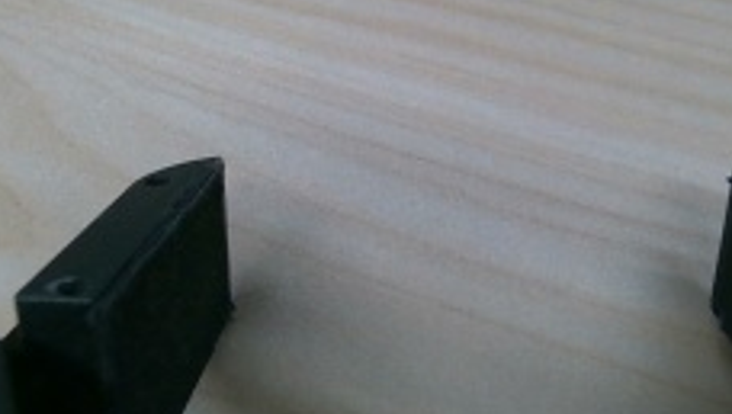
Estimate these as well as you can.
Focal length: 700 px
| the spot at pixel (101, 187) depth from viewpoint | 11.5 cm. |
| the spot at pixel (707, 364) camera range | 9.8 cm. |
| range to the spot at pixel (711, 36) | 12.3 cm. |
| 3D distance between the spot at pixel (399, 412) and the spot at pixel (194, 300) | 3.4 cm. |
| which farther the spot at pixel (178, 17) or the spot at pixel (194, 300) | The spot at pixel (178, 17). |
